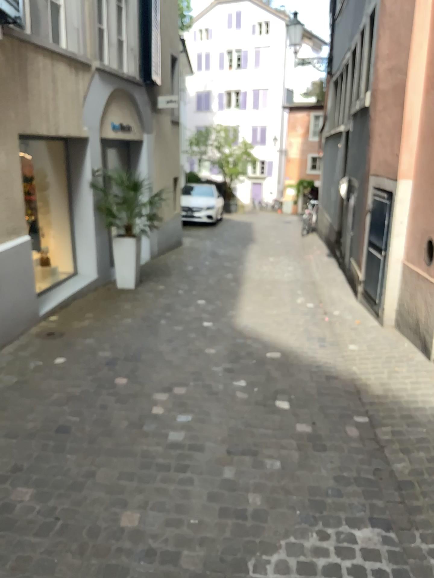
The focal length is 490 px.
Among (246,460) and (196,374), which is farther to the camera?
(196,374)

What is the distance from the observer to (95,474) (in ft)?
8.13

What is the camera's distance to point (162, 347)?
13.9 feet

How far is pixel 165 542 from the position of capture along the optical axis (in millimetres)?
2057

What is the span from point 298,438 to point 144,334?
2.08m

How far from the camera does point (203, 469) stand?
2.56m

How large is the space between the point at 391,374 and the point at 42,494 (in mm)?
2638

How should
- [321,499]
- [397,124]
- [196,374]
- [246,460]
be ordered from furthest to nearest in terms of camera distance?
[397,124] > [196,374] > [246,460] > [321,499]

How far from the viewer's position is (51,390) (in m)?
3.37

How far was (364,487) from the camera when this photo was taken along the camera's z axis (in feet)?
8.06

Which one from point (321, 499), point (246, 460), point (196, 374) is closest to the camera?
point (321, 499)

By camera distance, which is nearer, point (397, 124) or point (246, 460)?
point (246, 460)

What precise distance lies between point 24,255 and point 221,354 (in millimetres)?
2050

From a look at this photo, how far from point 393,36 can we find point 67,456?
15.1 ft

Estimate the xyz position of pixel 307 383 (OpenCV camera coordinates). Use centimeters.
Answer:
(69, 76, 365)

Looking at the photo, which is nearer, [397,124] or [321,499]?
[321,499]

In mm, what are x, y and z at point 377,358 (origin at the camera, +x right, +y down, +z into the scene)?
(1360, 644, 4094)

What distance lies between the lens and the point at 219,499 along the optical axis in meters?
2.33

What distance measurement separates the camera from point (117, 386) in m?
3.48

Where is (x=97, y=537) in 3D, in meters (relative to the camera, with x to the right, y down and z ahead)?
(-0.51, 1.09, 2.07)

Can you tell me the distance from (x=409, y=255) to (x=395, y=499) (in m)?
2.60

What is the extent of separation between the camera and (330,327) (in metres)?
4.92

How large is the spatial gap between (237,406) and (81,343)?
1.72 metres
